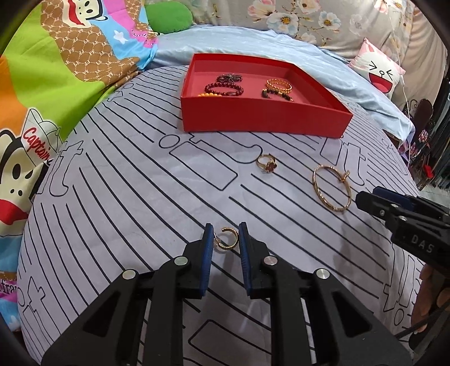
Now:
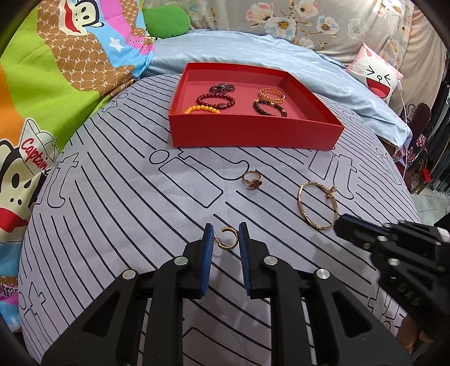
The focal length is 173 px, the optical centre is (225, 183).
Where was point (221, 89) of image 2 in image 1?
[228, 78]
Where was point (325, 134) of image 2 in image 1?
[334, 121]
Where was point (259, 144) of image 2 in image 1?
[271, 129]
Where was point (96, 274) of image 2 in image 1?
[100, 264]
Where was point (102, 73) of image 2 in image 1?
[107, 65]
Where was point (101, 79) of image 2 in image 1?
[106, 70]
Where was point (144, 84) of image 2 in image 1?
[150, 75]
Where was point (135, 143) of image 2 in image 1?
[143, 128]
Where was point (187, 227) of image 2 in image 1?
[201, 211]
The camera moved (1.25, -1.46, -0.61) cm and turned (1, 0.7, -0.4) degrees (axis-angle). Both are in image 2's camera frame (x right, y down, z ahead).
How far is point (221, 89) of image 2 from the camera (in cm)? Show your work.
In image 1: (228, 78)
Lens distortion: too large to triangulate
Depth ≈ 31.3 cm
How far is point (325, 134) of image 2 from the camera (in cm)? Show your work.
In image 1: (334, 121)
Lens distortion: too large to triangulate
Depth ≈ 21.0 cm
